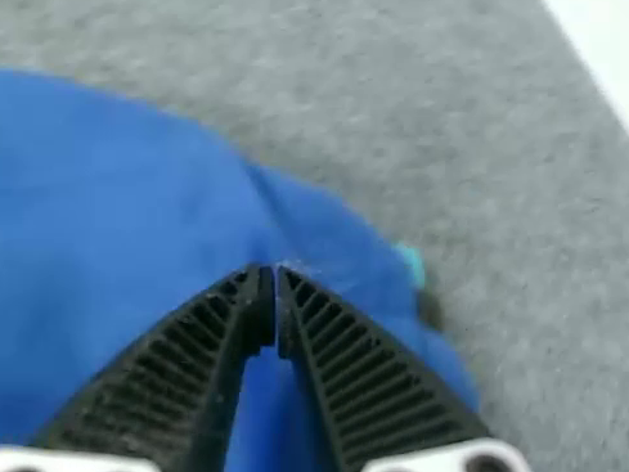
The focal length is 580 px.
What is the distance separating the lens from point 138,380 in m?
0.095

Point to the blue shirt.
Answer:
(66,221)

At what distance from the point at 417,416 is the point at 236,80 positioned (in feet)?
0.737

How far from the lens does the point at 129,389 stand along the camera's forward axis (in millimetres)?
93

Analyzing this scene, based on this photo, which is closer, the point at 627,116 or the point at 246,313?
the point at 246,313

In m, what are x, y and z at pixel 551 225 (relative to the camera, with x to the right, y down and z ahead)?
(0.116, -0.005, 0.289)

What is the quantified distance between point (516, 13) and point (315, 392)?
0.309 m

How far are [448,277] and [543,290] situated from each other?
4.6 cm

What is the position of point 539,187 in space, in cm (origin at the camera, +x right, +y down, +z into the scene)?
(11.4, -2.5, 29.5)

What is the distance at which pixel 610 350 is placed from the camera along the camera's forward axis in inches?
10.62

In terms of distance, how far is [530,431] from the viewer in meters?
0.250

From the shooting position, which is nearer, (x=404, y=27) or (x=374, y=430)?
(x=374, y=430)

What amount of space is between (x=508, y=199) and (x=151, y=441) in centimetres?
24.1

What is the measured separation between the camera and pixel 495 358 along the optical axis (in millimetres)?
258

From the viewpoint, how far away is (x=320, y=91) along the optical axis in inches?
11.43

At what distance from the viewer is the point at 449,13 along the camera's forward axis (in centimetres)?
32.5

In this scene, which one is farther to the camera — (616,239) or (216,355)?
(616,239)

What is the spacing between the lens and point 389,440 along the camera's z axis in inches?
3.43
